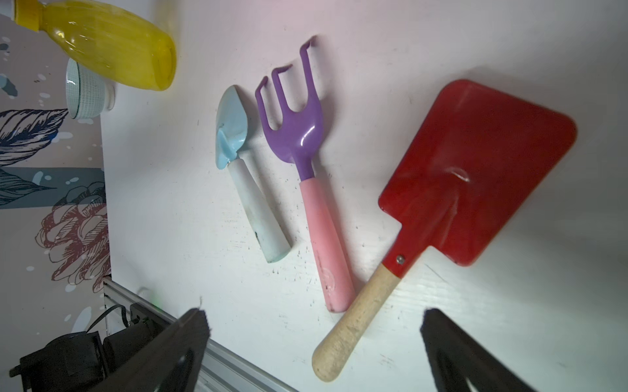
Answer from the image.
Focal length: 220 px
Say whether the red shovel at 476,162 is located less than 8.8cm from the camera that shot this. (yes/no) No
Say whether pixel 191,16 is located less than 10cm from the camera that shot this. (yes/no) No
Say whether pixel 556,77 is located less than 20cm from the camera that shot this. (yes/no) Yes
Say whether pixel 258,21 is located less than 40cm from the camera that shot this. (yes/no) Yes
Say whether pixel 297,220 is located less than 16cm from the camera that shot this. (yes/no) No
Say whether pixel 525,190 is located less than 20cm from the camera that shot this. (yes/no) Yes
